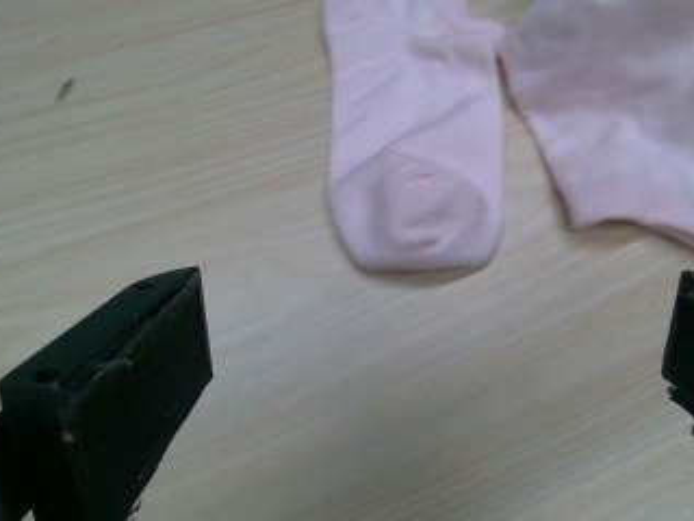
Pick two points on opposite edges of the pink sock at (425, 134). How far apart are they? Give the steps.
True size ≈ 7.6 cm
Edge pixels: (332, 134), (502, 134)
Size in pixels = 502 - 332 = 170 px
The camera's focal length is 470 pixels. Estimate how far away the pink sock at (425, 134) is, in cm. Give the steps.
Distance from the camera = focal length · true size / size in pixels = 470 · 7.6 / 170 = 21.0 cm
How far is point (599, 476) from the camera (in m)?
0.149
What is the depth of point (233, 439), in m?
0.154
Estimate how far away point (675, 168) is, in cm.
20.6
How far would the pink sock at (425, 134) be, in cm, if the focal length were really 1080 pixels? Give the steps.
Distance from the camera = focal length · true size / size in pixels = 1080 · 7.6 / 170 = 48.3 cm
